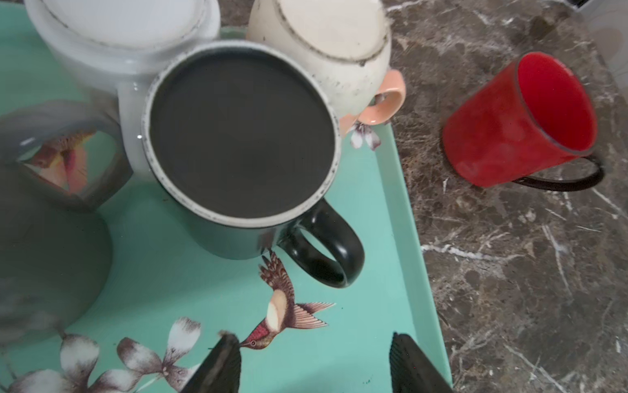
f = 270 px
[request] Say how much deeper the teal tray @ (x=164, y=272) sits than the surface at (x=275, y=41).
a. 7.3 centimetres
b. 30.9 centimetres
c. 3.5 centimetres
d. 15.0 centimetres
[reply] c.
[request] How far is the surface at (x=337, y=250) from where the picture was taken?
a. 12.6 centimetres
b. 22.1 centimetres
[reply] a.
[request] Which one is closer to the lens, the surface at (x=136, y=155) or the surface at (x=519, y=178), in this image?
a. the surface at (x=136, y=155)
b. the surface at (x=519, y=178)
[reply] a.
